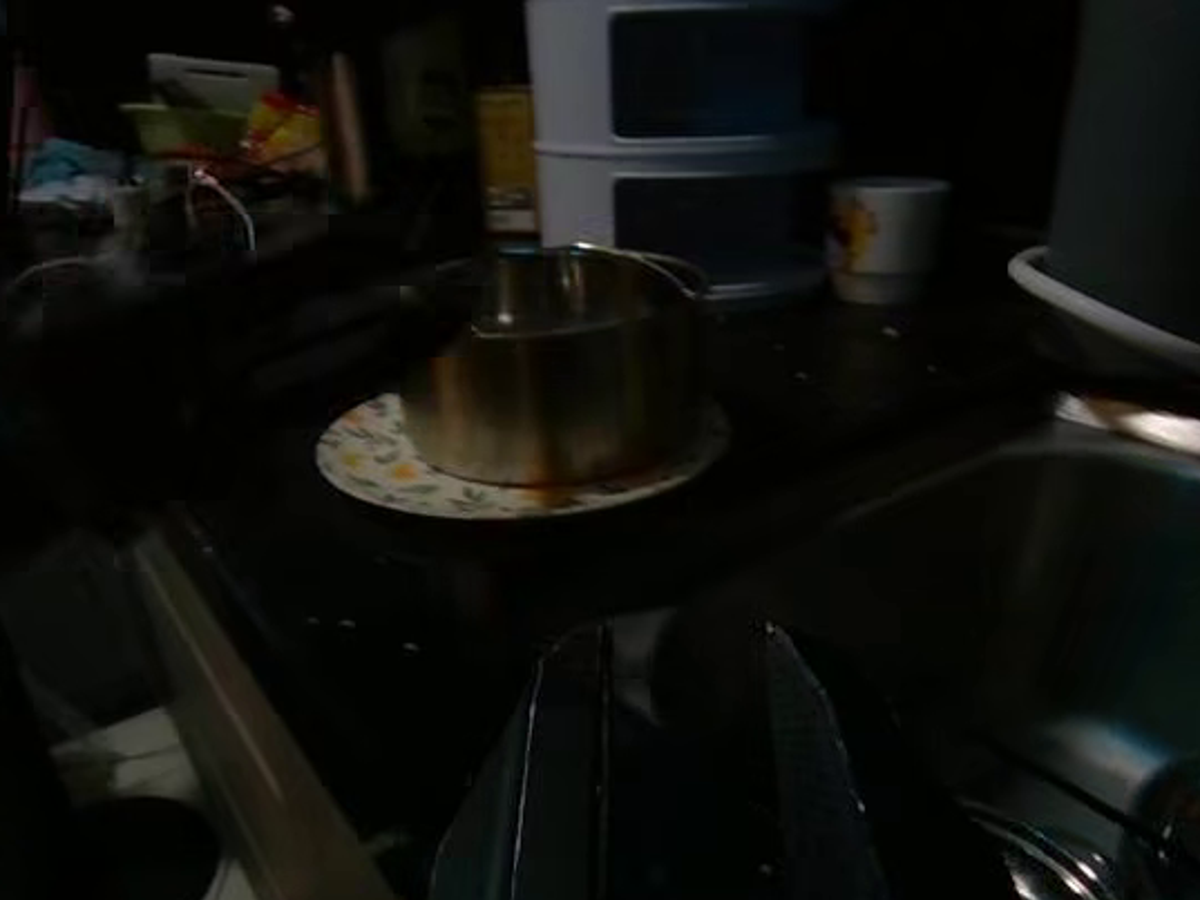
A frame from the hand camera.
Does moving the cup to the image centre require increasing its x-coordinate? Return JSON.
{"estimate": "no"}
If this image were displayed normally, would the cup show up on the right or left half? Return JSON.
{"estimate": "right"}
Which side of the frame should the arm head for if it wants to avoid the patterned plate at pixel x=369, y=456: right or left? Return JSON.
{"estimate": "right"}
